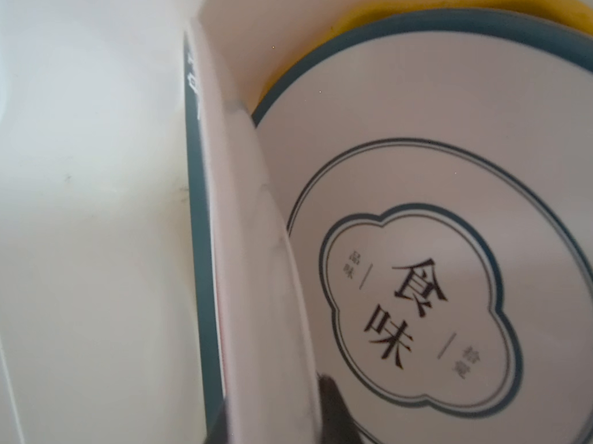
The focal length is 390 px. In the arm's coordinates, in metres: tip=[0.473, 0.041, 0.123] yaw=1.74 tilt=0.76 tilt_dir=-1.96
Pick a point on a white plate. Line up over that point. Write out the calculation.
White plate: pixel (562, 292)
Where the gripper would land: (369, 322)
Gap right in the picture ~ 0.053 m
Gap up in the picture ~ 0.022 m
Picture right, in the arm's axes = (cos(yaw), sin(yaw)) = (cos(1.74), sin(1.74)) = (-0.168, 0.986)
Picture up, in the arm's axes = (-sin(yaw), cos(yaw)) = (-0.986, -0.168)
Move = gap right * picture right + gap up * picture up = 0.053 * (-0.168, 0.986) + 0.022 * (-0.986, -0.168) = (-0.031, 0.049) m
Goal = tip + move = (0.473, 0.041) + (-0.031, 0.049) = (0.442, 0.090) m
Length of the move = sqrt((-0.031)**2 + 0.049**2) = 0.058 m
Already lined up (within 0.02 m)? 0.058 >= 0.02, so no
